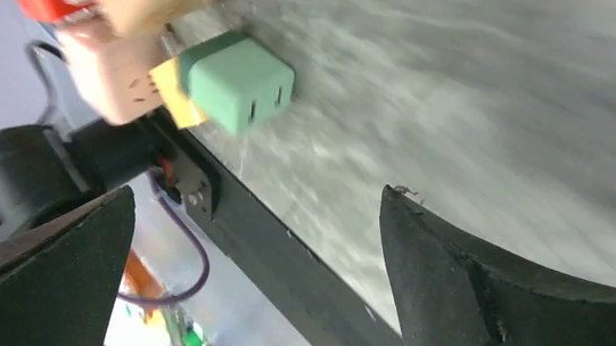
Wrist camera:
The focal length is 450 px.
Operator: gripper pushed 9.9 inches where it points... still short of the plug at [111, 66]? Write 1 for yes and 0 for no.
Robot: 0
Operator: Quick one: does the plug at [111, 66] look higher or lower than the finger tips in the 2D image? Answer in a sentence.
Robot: The plug at [111, 66] is higher in the 2D image.
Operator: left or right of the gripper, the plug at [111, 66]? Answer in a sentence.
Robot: Relative to the end effector, the plug at [111, 66] falls on the left.
